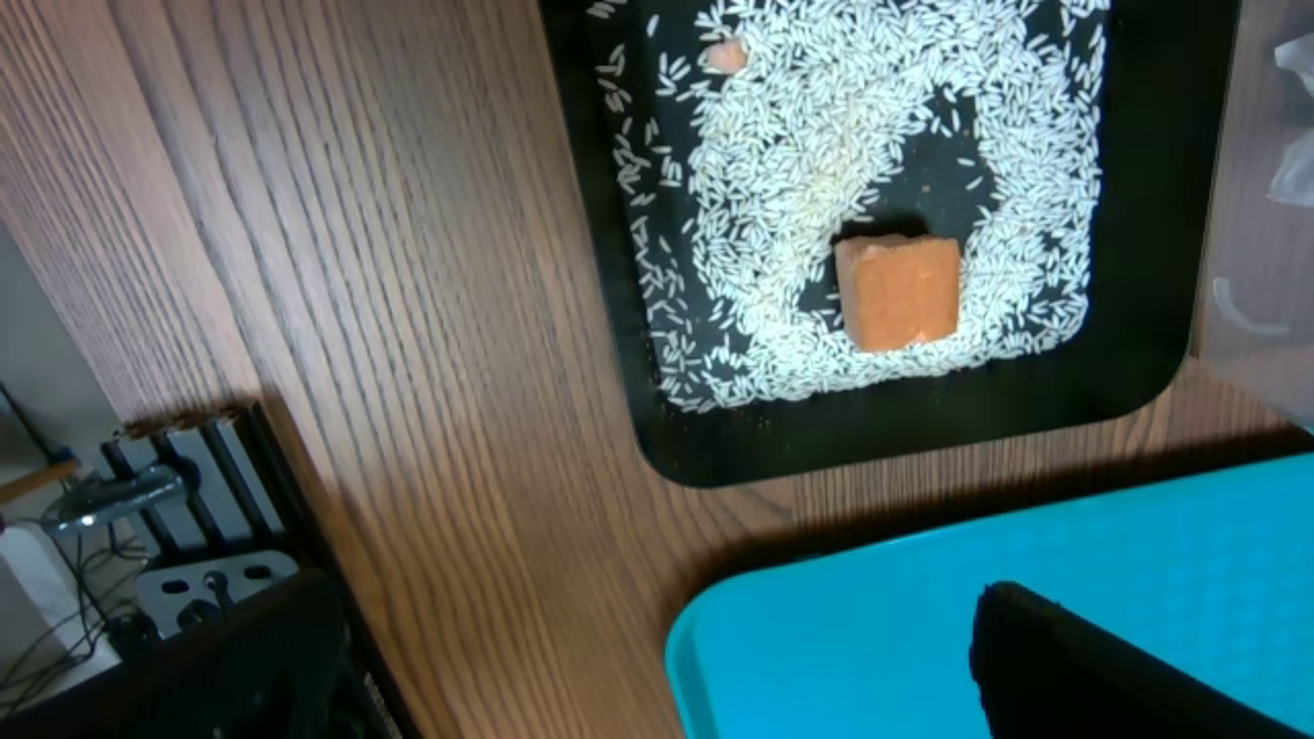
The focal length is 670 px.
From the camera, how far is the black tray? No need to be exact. 10 in
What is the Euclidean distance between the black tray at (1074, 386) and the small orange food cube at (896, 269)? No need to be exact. 4 in
